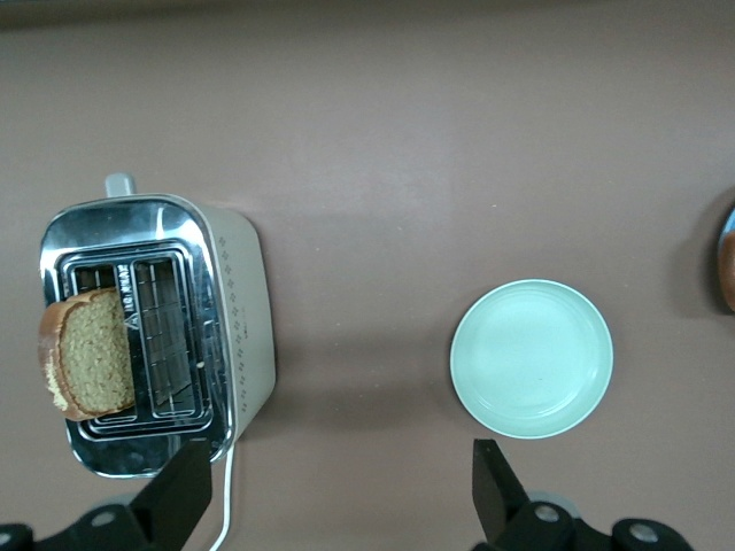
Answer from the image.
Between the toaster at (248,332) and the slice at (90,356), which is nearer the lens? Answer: the slice
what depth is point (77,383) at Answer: roughly 351 millimetres
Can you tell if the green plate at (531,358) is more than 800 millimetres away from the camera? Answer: no
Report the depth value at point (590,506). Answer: roughly 576 millimetres
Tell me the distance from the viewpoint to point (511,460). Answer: roughly 573 millimetres
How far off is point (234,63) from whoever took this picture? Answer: roughly 544 millimetres
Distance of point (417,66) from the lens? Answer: roughly 542 millimetres
